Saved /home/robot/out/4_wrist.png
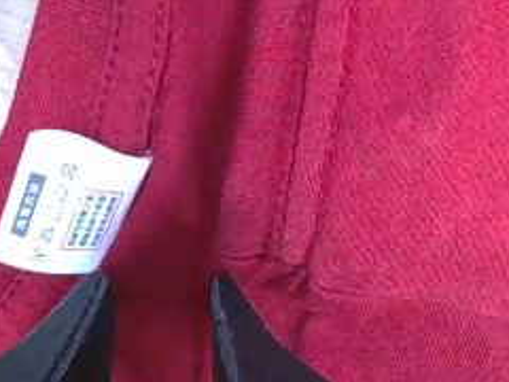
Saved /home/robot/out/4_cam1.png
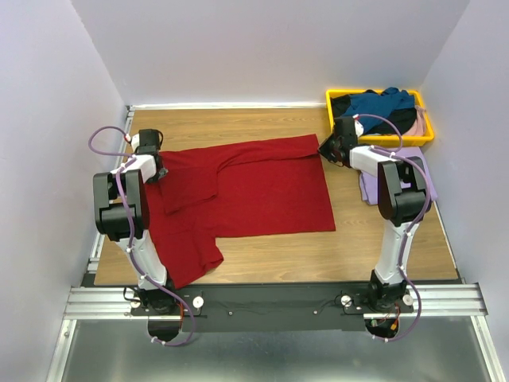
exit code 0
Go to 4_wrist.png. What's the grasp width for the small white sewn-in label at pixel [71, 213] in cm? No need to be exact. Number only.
2
